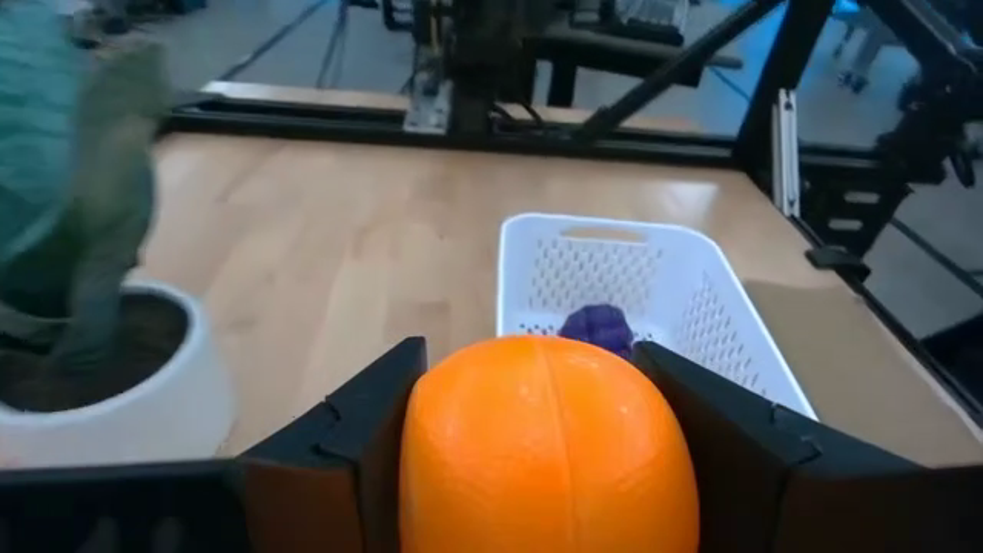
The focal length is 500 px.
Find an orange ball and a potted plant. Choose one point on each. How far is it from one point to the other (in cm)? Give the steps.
Orange ball: pixel (547, 467), depth: about 7.1 cm
Potted plant: pixel (114, 377), depth: about 23.6 cm
Gap across the image: about 19.1 cm
Depth gap = 23.6 - 7.1 = 16.5 cm
Straight-line distance = sqrt(gap across the image^2 + depth gap^2) = sqrt(19.1^2 + 16.5^2) = 25.2 cm
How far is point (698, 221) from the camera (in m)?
0.535
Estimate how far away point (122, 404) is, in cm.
21.9
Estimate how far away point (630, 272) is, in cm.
37.0
